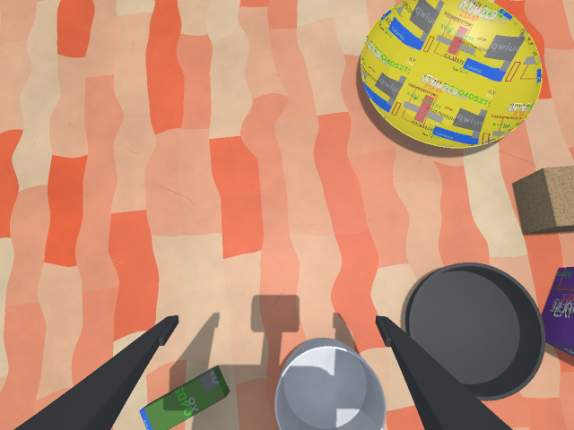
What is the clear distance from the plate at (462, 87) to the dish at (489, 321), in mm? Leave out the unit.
104

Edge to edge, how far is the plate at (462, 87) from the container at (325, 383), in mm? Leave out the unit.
194

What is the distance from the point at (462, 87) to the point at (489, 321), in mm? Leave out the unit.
229

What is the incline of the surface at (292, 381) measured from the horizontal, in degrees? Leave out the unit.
0

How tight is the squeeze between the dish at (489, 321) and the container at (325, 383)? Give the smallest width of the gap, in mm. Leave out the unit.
40

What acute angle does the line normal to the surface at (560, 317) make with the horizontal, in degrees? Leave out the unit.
0

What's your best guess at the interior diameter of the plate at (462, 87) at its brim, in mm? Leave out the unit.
170

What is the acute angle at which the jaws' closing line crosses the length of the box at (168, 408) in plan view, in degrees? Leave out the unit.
28

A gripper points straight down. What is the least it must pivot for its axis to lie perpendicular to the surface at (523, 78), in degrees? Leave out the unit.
33

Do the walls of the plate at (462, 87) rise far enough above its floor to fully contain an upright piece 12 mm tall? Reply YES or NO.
YES

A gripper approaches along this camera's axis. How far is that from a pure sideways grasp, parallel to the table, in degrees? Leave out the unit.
78

